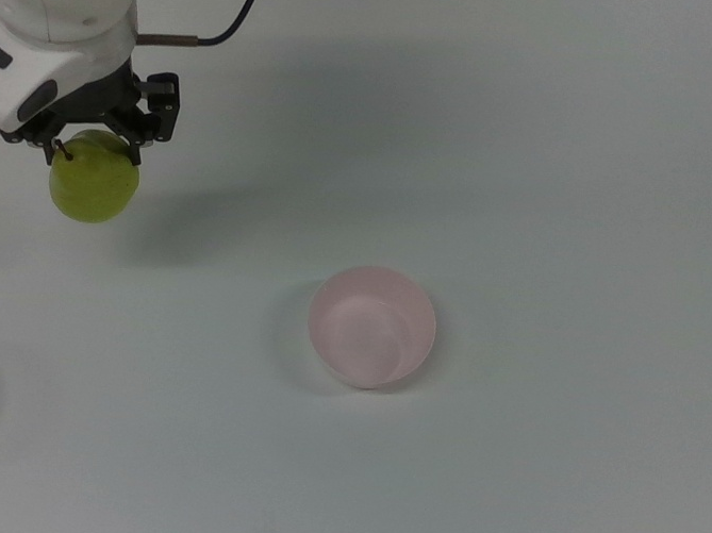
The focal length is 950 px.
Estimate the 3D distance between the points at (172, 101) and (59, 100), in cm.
9.1
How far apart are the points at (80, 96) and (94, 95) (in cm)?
0.9
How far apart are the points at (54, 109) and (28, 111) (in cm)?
6.7
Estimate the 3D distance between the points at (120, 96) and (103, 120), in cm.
4.4
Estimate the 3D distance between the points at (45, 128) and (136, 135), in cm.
7.0
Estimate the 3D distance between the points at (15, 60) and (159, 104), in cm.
15.0
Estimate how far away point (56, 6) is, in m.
0.538
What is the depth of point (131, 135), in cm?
74.2
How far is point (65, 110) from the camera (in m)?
0.653
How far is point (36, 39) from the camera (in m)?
0.565
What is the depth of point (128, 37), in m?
0.603
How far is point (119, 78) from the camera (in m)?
0.645
